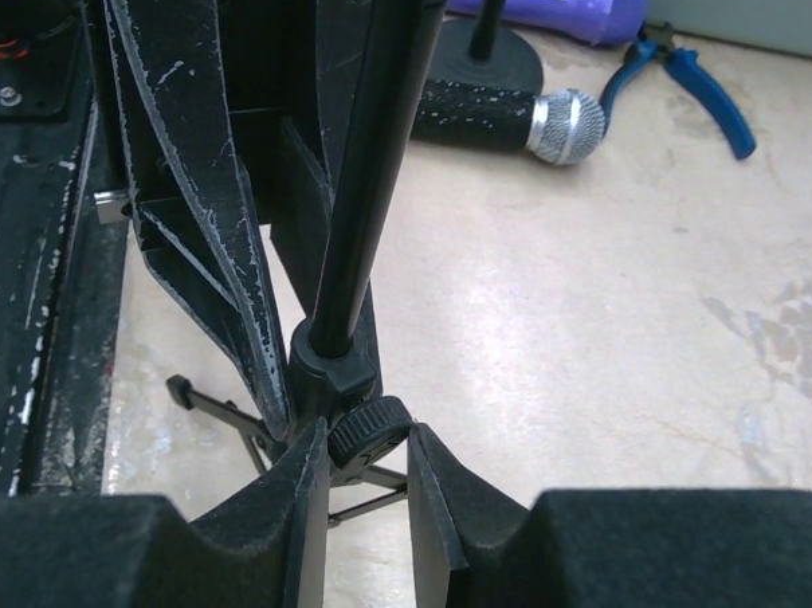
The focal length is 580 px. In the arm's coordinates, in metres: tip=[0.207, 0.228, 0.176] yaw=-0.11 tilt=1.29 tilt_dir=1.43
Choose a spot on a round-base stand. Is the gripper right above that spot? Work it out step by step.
Round-base stand: pixel (512, 70)
Where the gripper would land: (343, 542)
Offset right in the image ≈ 0.122 m
Offset up in the image ≈ 0.331 m
Image right, in the arm's axes = (cos(yaw), sin(yaw)) = (cos(-0.11), sin(-0.11)) = (0.994, -0.110)
Image up, in the arm's axes = (-sin(yaw), cos(yaw)) = (0.110, 0.994)
Move = offset right × image right + offset up × image up = 0.122 × (0.994, -0.110) + 0.331 × (0.110, 0.994) = (0.158, 0.316) m
Goal = tip + move = (0.207, 0.228) + (0.158, 0.316) = (0.365, 0.544) m
Length of the move = √(0.158² + 0.316²) = 0.353 m
Lined up (within 0.02 m)? 0.353 ≥ 0.02, so no
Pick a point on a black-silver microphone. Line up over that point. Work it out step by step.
Black-silver microphone: pixel (475, 117)
Where the gripper would land: (343, 542)
Offset right in the image ≈ 0.084 m
Offset up in the image ≈ 0.264 m
Image right, in the arm's axes = (cos(yaw), sin(yaw)) = (cos(-0.11), sin(-0.11)) = (0.994, -0.110)
Image up, in the arm's axes = (-sin(yaw), cos(yaw)) = (0.110, 0.994)
Move = offset right × image right + offset up × image up = 0.084 × (0.994, -0.110) + 0.264 × (0.110, 0.994) = (0.113, 0.253) m
Goal = tip + move = (0.207, 0.228) + (0.113, 0.253) = (0.320, 0.481) m
Length of the move = √(0.113² + 0.253²) = 0.277 m
Lined up to begin with (within 0.02 m)? 0.277 ≥ 0.02, so no
